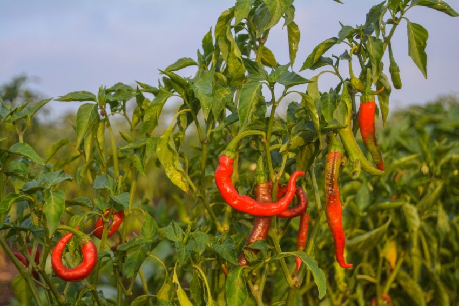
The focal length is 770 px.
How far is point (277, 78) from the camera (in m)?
0.77
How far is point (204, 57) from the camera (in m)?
0.94
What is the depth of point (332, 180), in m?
0.80
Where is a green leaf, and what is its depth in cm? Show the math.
Position in the image: (171, 160)
Edges: (162, 134), (185, 192)
Size in pixels = √((185 − 162)² + (192 − 134)²) = 62 px
Physical size ≈ 6.9 cm
Depth = focal length × physical size ÷ size in pixels = 770 × 6.9 ÷ 62 = 85.7 cm
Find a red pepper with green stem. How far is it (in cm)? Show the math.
Position in the image: (335, 199)
Edges: (330, 137), (340, 265)
Size in pixels = √((340 − 330)² + (265 − 137)²) = 128 px
Physical size ≈ 13.4 cm
Depth = focal length × physical size ÷ size in pixels = 770 × 13.4 ÷ 128 = 80.6 cm
